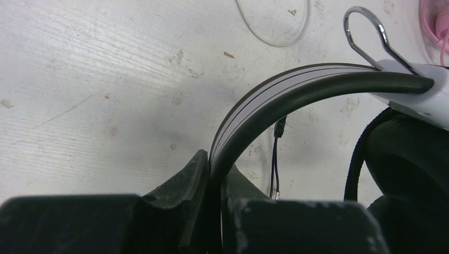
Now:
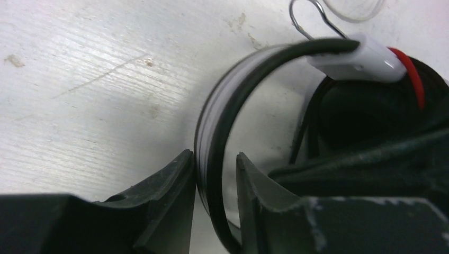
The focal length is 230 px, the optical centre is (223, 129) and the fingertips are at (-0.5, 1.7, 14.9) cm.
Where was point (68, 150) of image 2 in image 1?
[51, 162]
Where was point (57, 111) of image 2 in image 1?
[40, 136]
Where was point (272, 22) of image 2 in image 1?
[207, 56]
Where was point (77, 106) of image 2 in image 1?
[54, 131]
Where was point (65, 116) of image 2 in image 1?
[46, 139]
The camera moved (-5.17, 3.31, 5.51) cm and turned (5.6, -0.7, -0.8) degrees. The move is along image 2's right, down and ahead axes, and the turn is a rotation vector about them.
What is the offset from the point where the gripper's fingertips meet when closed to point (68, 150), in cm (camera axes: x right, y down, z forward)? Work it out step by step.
Match in image 1: (51, 162)
Lens distortion: small
Corrected for the turn = (51, 162) rotated by (-5.6, 0.7, 0.8) degrees = (52, 182)
Parallax in y = 182 - 150 = 32 px
Pixels from centre = 182 - 129 = 53 px
Depth = (focal length * move down - pixels from centre * move ahead) / parallax = (230 * 3.31 - 53 * 5.51) / 32 = (761.3 - 292.03) / 32 = 469.27 / 32 = 14.7 cm
Right of the camera = (x - centre x) * depth / focal length = (68 - 223) * 14.7 / 230 = -9.9 cm
Down from the camera = (y - centre y) * depth / focal length = (150 - 129) * 14.7 / 230 = 1.3 cm
Offset = (right, down, depth) - fingertips = (-9.9, 1.3, 14.7) - (-0.5, 1.7, 14.9) = (-9.4, -0.4, -0.2) cm
Between the fingers? no
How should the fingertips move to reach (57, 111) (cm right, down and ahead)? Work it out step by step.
Match in image 1: (40, 136)
Lens distortion: small
Corrected for the turn = (40, 136) rotated by (-5.6, 0.7, 0.8) degrees = (43, 156)
Parallax in y = 156 - 111 = 45 px
Pixels from centre = 156 - 129 = 27 px
Depth = (focal length * move down - pixels from centre * move ahead) / parallax = (230 * 3.31 - 27 * 5.51) / 45 = (761.3 - 148.77) / 45 = 612.53 / 45 = 13.6 cm
Right of the camera: about -10.0 cm
Down from the camera: about -1.1 cm
Offset = (right, down, depth) - fingertips = (-10.0, -1.1, 13.6) - (-0.5, 1.7, 14.9) = (-9.5, -2.8, -1.3) cm
Between the fingers? no
